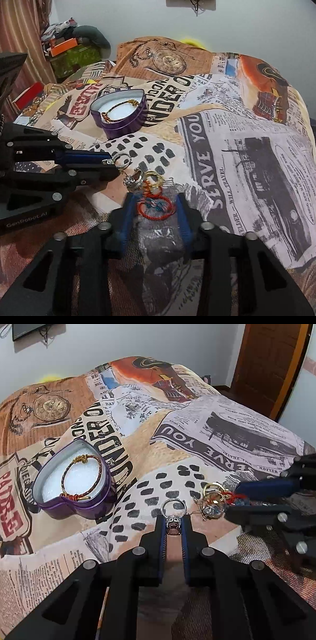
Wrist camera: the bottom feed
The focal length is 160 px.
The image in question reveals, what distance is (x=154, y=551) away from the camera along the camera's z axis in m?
0.082

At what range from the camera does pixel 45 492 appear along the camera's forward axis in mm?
158

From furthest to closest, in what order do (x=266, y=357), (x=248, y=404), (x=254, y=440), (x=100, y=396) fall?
(x=248, y=404), (x=266, y=357), (x=100, y=396), (x=254, y=440)

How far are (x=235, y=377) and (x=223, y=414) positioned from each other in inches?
78.70

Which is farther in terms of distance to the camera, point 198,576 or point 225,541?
point 225,541

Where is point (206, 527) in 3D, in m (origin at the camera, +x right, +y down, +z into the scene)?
(0.037, 0.035, 0.117)

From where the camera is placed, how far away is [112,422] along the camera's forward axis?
0.852ft

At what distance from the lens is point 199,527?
4.63 inches

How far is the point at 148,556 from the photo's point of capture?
78mm

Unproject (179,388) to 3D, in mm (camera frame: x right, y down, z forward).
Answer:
(65, -303, 455)

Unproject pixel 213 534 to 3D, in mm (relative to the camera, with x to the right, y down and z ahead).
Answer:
(41, 40, 112)

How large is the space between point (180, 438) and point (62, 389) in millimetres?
560

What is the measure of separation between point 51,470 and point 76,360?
1.236m

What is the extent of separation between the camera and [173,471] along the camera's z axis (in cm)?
15.3

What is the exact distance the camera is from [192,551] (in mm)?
81

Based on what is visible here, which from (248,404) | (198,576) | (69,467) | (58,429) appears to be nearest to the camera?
(198,576)

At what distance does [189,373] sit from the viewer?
0.520 m

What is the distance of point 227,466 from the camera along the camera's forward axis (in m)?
0.167

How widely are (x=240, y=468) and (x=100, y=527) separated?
167mm

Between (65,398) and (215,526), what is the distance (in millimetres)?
570

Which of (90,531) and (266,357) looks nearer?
(90,531)

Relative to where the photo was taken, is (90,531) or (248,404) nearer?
(90,531)

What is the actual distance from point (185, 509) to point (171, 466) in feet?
0.157
